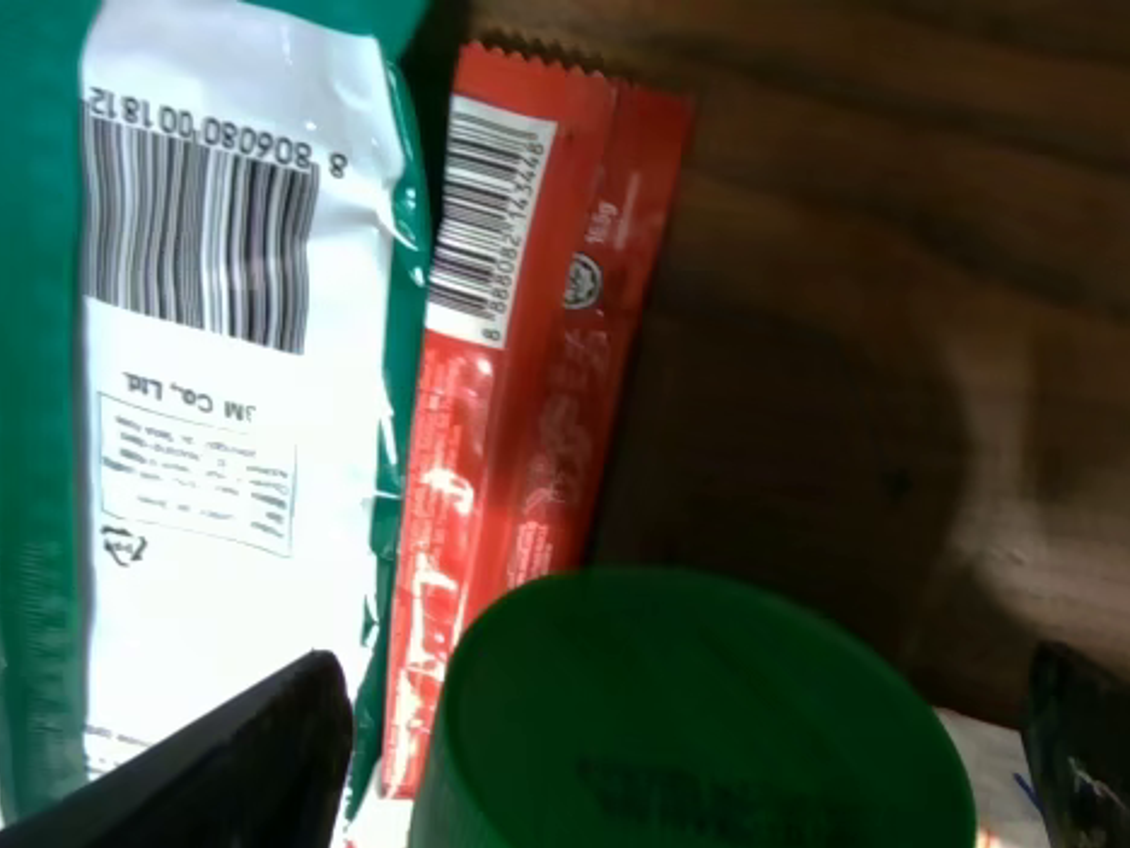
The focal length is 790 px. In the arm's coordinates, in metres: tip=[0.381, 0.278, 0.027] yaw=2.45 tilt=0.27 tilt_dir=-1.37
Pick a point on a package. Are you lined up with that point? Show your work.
Package: at (167, 237)
Going straight down, the gripper lands at: (672, 719)
Error right in the image: about -0.080 m
Error up in the image: about 0.056 m
Image right, in the arm's axes = (cos(yaw), sin(yaw)) = (cos(2.45), sin(2.45)) = (-0.770, 0.638)
Image up, in the arm's axes = (-sin(yaw), cos(yaw)) = (-0.638, -0.770)
Move = error right * image right + error up * image up = -0.080 * (-0.770, 0.638) + 0.056 * (-0.638, -0.770) = (0.026, -0.094) m
New position = tip + move = (0.381, 0.278) + (0.026, -0.094) = (0.407, 0.184) m
Length of the move = sqrt(0.026^2 + (-0.094)^2) = 0.098 m
Lined up (within 0.02 m)? 0.098 >= 0.02, so no
